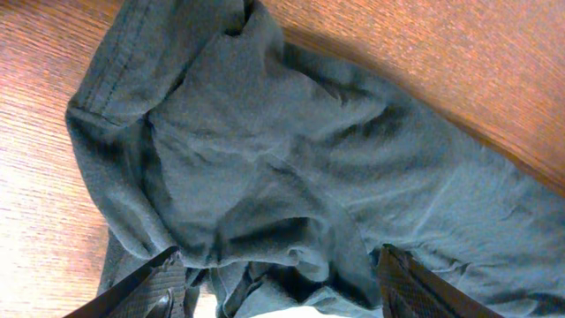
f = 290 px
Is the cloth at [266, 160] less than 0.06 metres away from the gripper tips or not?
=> no
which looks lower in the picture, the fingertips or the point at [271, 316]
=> the point at [271, 316]
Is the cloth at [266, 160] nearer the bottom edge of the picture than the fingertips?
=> no
